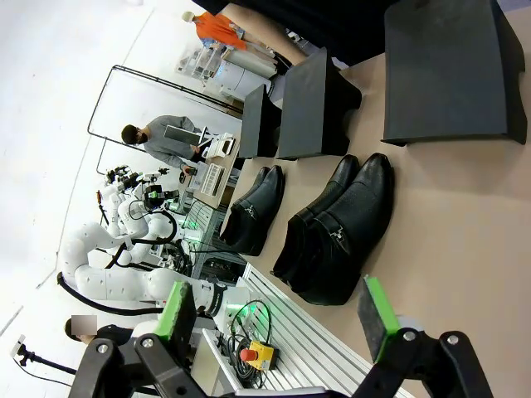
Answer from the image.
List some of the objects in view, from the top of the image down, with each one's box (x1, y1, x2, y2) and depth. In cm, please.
1. black leather shoe: [290, 153, 395, 305], 44.6 cm
2. black leather shoe: [270, 154, 360, 283], 52.4 cm
3. white keyboard: [201, 163, 225, 197], 236.4 cm
4. black leather shoe: [226, 166, 285, 255], 81.2 cm
5. black leather shoe: [220, 167, 270, 245], 86.9 cm
6. yellow emergency stop box: [246, 341, 279, 371], 80.7 cm

